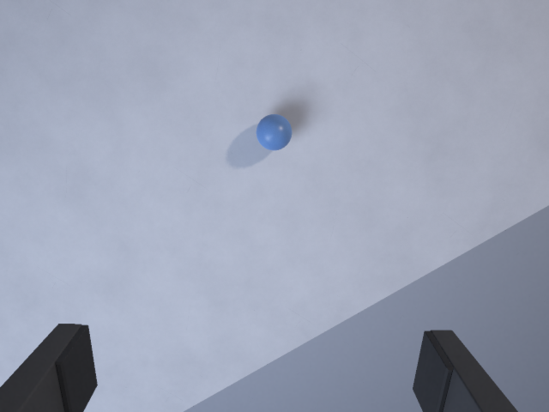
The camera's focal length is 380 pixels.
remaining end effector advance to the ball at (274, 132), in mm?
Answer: 274 millimetres
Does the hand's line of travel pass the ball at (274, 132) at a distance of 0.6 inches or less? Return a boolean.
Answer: false
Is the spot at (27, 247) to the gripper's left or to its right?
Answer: left
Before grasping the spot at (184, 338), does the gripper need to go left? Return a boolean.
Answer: true
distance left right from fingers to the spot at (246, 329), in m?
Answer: left: 0.024 metres
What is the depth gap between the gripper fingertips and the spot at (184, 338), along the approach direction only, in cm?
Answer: 31.0 centimetres
